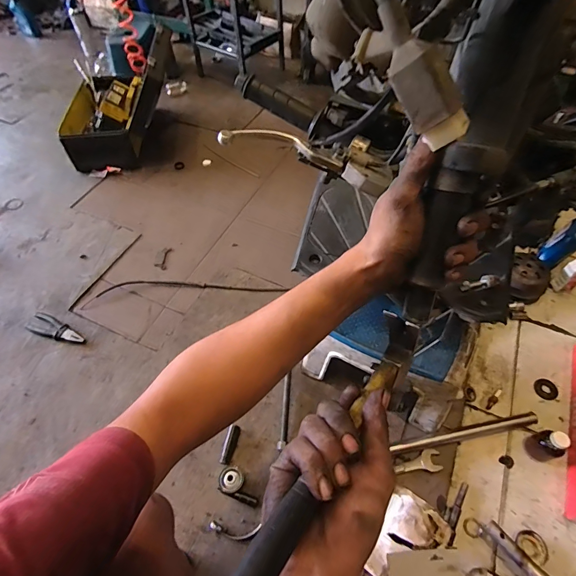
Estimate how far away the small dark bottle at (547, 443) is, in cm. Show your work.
Edges: (525, 450), (569, 439)
Real size across the view ≈ 9.4 cm
Apparent size = √((569 − 525)² + (450 − 439)²) = 45 px
Focal length ≈ 370 px
Depth = focal length × real size / apparent size = 370 × 9.4 / 45 = 77.3 cm
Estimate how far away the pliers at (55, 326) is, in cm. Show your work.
Edges: (27, 322), (86, 340)
Real size across the view ≈ 16.1 cm
Apparent size = √((86 − 27)² + (340 − 322)²) = 62 px
Depth = focal length × real size / apparent size = 370 × 16.1 / 62 = 96.1 cm
